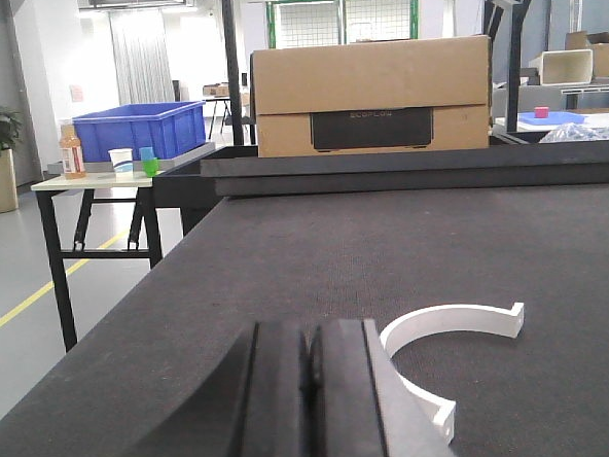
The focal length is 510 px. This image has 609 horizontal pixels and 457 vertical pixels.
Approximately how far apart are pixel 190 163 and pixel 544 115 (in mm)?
1554

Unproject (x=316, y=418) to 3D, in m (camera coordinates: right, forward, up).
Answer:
(0.002, 0.082, -0.030)

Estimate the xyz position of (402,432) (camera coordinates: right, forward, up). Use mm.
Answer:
(15, 79, -31)

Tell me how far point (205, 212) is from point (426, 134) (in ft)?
2.44

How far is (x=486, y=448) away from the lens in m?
0.34

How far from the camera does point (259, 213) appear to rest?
0.93 meters

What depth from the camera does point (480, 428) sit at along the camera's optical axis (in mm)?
357

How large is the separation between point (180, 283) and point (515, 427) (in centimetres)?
41.6

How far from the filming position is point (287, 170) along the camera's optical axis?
100.7 cm

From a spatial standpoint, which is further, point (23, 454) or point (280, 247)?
point (280, 247)

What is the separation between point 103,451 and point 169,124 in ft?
4.64

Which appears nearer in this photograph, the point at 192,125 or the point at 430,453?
the point at 430,453

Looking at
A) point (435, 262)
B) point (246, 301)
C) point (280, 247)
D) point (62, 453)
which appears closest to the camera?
point (62, 453)

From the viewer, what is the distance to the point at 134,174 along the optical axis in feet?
4.99

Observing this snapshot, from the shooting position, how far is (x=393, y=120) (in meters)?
1.00

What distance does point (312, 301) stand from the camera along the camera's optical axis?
561mm

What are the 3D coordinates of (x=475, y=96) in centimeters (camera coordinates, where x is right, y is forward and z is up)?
(32.8, 97.3, 25.3)

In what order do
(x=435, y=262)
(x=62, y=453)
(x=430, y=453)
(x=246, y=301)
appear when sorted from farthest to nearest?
(x=435, y=262)
(x=246, y=301)
(x=62, y=453)
(x=430, y=453)

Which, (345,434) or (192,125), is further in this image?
(192,125)

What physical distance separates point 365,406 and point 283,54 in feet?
3.26

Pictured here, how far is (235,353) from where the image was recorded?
0.325 feet

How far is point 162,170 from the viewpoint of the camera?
160.1cm

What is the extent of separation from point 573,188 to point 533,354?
614 millimetres
